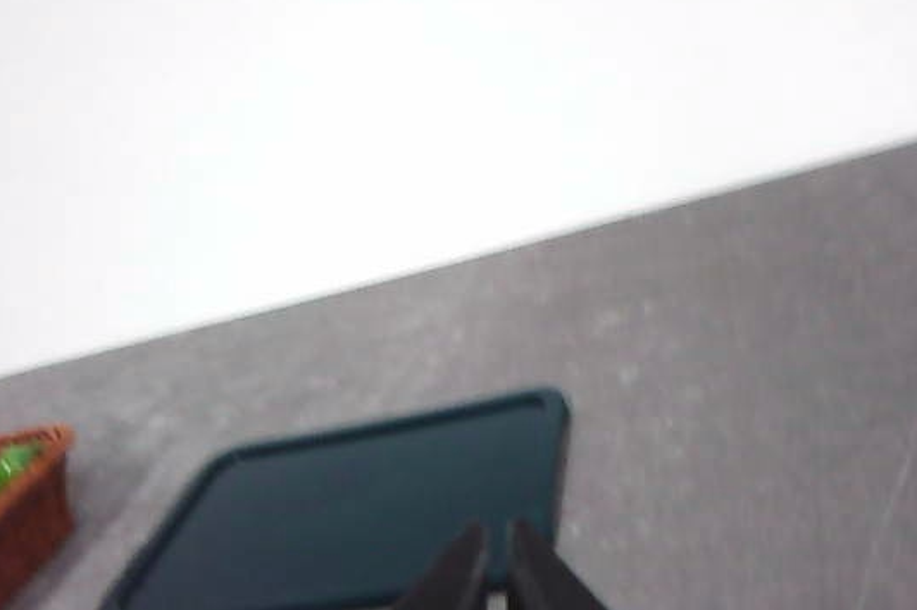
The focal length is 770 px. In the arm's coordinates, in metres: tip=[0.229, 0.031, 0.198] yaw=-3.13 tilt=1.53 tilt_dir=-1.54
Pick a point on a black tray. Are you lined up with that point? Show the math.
Black tray: pixel (340, 517)
Spot straight below the gripper: below the picture
Gap right in the picture: about -0.148 m
Gap up in the picture: about 0.271 m
Picture right, in the arm's axes = (cos(yaw), sin(yaw)) = (cos(-3.13), sin(-3.13)) = (-1.000, -0.012)
Picture up, in the arm's axes = (-sin(yaw), cos(yaw)) = (0.012, -1.000)
Move = gap right * picture right + gap up * picture up = -0.148 * (-1.000, -0.012) + 0.271 * (0.012, -1.000) = (0.151, -0.269) m
Target = tip + move = (0.229, 0.031) + (0.151, -0.269) = (0.380, -0.238) m
Length of the move = sqrt(0.151^2 + (-0.269)^2) = 0.308 m
Lined up (within 0.02 m)? 0.308 >= 0.02, so no
